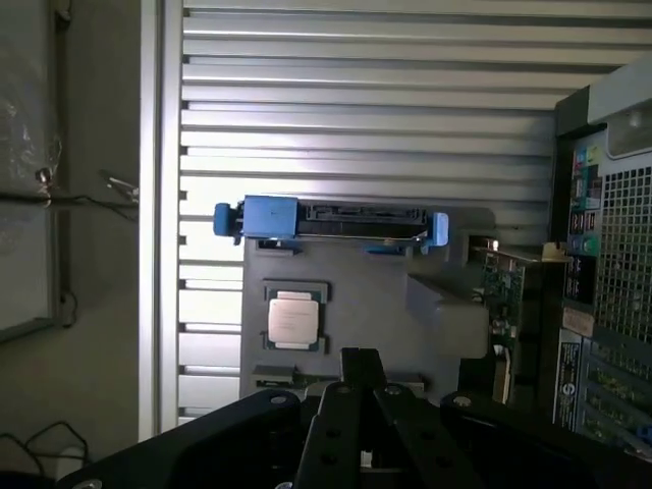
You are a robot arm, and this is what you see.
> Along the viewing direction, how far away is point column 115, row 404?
Roughly 121.9 centimeters.
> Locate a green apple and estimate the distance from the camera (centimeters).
I don't see any green apple in this image.
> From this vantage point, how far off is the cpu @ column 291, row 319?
Somewhere near 34.0 centimeters.
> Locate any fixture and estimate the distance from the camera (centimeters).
column 377, row 295, 35.1 centimeters
